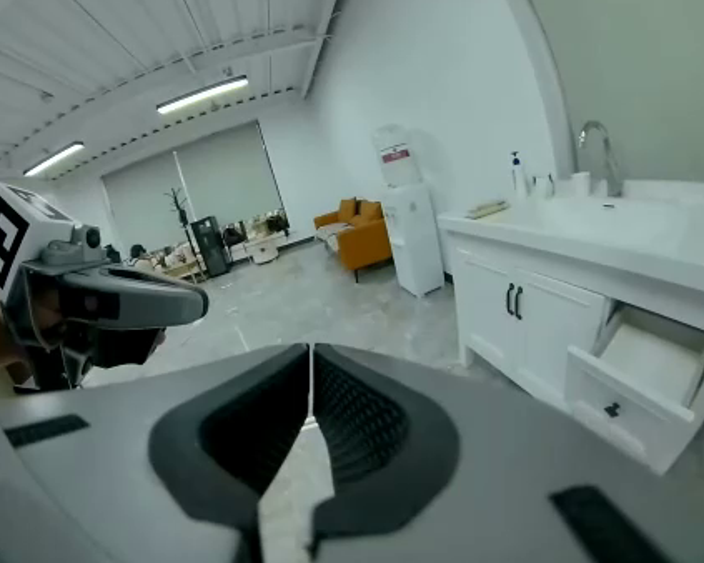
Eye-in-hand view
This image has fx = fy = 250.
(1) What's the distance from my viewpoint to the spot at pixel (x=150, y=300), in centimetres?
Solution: 14.6 cm
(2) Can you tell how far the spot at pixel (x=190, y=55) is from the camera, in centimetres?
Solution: 166.4 cm
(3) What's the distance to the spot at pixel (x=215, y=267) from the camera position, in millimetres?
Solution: 3749 mm
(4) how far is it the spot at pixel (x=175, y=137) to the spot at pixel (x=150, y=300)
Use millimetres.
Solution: 4610 mm
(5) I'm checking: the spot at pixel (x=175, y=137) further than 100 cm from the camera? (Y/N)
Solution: Y
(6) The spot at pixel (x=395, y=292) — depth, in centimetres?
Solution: 217.5 cm
